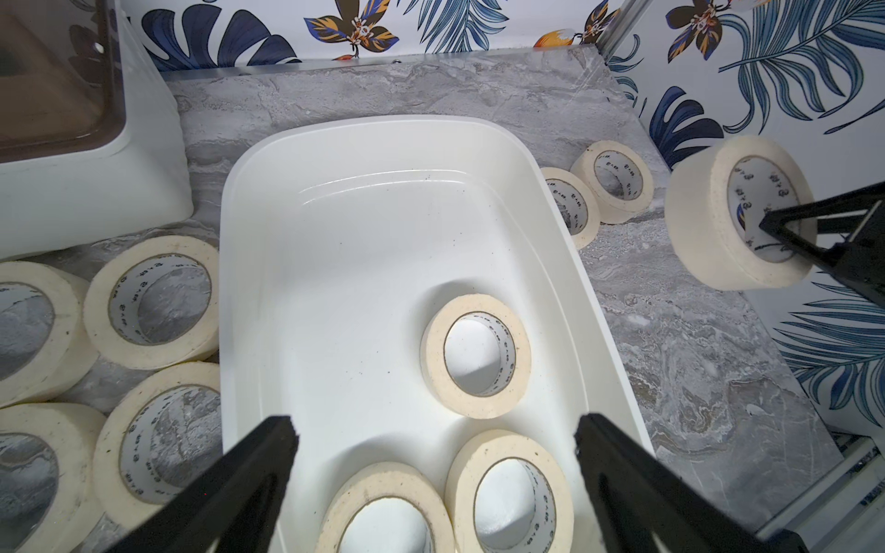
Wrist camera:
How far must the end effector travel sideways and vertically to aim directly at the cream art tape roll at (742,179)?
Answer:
22.8 centimeters to the right, then 3.4 centimeters up
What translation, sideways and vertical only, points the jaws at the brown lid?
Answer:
23.6 centimeters to the left, then 8.2 centimeters up
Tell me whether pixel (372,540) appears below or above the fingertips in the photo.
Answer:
below
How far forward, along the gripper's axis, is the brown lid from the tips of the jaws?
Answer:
about 16.6 centimeters
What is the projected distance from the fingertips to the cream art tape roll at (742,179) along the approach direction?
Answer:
about 16.7 centimeters
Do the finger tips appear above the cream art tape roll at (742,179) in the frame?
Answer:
no
